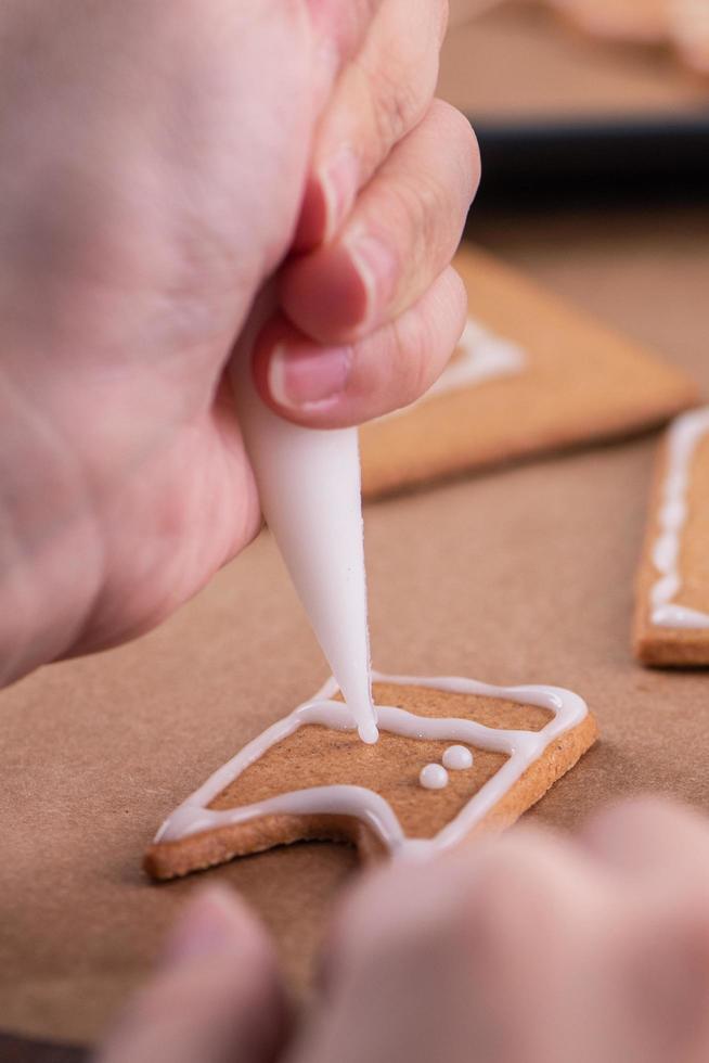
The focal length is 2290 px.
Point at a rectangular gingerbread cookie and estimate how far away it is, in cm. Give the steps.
Location: (388, 780)
Edges: (160, 829), (593, 721)
Apparent span = sqrt((593 - 160)**2 + (829 - 721)**2) = 446 px
Actual span ~ 6.5 cm
Distance from the camera = focal length * actual span / apparent span = 2290 * 6.5 / 446 = 33.4 cm
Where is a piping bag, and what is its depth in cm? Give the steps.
Location: (311, 521)
Edges: (259, 296), (376, 739)
Apparent span = sqrt((376 - 259)**2 + (739 - 296)**2) = 458 px
Actual span ~ 6.5 cm
Distance from the camera = focal length * actual span / apparent span = 2290 * 6.5 / 458 = 32.5 cm
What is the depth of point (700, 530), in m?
0.415
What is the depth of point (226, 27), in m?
0.306
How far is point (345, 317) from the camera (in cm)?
31.7
